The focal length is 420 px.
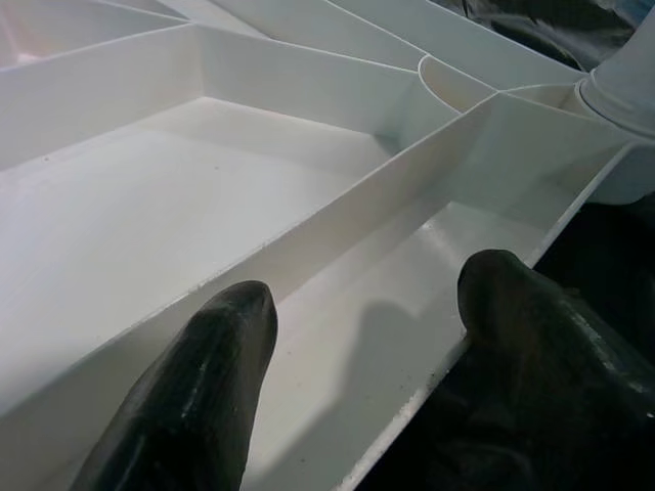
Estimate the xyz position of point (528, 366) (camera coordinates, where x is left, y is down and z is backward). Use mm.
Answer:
(-34, 21, -72)

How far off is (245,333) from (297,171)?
0.117 metres

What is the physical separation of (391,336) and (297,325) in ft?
0.099

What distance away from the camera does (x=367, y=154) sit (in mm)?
197

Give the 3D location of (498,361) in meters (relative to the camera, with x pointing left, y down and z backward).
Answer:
(-0.033, 0.023, -0.082)

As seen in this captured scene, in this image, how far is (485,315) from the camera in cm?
9.2

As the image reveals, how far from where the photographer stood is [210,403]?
0.200 ft

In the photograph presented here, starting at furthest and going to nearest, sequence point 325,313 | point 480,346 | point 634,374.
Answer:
point 325,313, point 480,346, point 634,374

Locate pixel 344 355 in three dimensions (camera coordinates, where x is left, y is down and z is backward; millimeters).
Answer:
(-4, 33, -127)

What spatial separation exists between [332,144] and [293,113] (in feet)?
0.103

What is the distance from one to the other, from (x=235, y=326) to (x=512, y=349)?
0.052 meters

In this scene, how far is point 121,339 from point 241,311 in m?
0.029

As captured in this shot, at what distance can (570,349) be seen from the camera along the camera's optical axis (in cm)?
6.5

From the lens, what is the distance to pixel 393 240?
0.539ft

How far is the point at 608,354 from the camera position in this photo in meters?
0.062

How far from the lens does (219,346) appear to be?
0.069 metres

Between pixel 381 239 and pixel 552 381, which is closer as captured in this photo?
pixel 552 381

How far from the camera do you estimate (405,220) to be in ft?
0.564

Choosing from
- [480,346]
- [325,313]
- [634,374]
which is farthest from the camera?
[325,313]

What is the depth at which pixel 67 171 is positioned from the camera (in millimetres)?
173

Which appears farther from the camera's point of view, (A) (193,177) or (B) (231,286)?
(A) (193,177)

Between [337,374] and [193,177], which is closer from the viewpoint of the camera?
[337,374]

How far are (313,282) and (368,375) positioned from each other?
0.124ft
